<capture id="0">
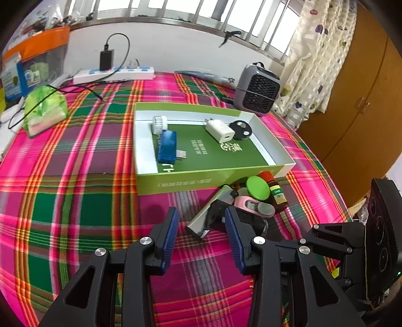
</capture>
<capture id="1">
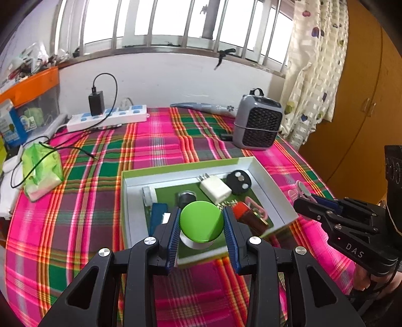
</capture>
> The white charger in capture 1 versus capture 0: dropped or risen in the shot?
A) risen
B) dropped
B)
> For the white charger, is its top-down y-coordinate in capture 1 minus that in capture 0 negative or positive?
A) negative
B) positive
B)
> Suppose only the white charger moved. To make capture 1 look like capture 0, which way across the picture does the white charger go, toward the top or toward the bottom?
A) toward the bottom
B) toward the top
B)
